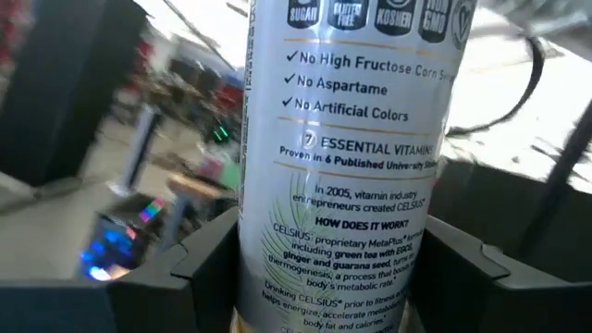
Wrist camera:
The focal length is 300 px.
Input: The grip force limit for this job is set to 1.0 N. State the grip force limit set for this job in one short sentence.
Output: The grip force limit is 1.0 N.
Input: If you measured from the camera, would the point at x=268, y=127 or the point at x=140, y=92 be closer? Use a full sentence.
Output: Of the two, the point at x=268, y=127 and the point at x=140, y=92, the one nearest the camera is the point at x=268, y=127.
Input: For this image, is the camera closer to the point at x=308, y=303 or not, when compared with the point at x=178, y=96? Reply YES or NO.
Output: YES
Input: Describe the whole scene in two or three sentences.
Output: A white drink can with dark printed text, including the name CELSIUS, fills the middle of the view between dark gripper parts. Behind it is a blurry, cluttered indoor space with bright areas, dark equipment and some small colored lights.
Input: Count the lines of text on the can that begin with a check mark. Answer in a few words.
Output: Three lines
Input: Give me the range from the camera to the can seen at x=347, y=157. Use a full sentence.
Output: The can seen at x=347, y=157 sits 6.3 cm from the camera.
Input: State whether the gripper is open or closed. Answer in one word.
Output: Closed
